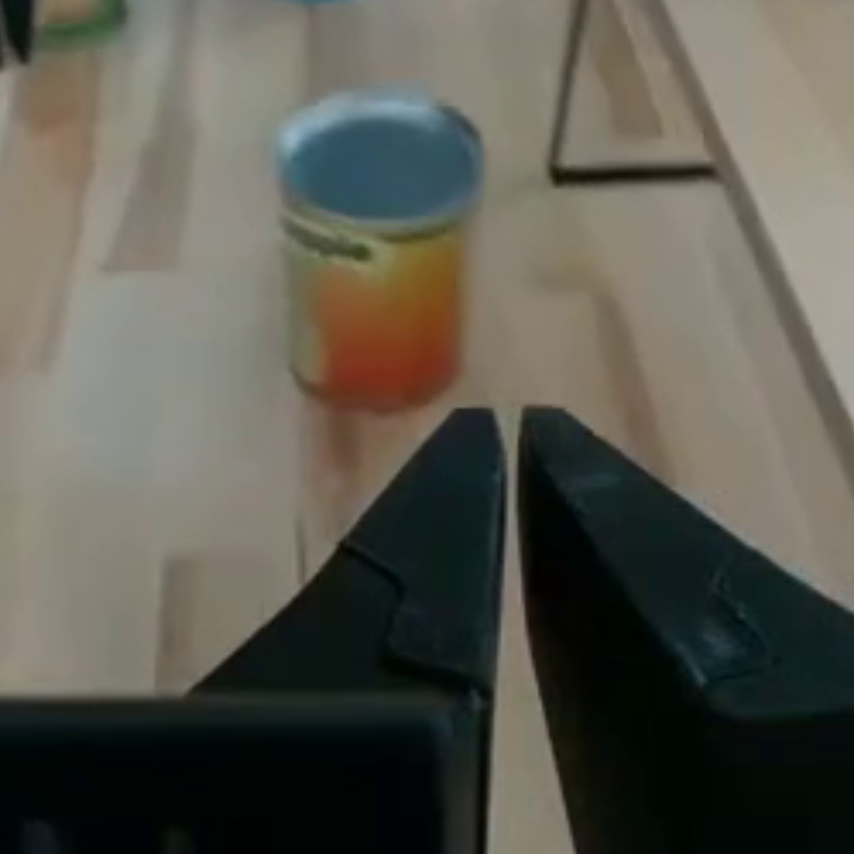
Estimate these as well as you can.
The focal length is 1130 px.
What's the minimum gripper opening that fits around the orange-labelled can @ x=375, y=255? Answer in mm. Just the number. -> 59
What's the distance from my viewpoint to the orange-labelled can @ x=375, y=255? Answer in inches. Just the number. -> 13.6
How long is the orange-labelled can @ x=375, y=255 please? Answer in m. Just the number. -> 0.110
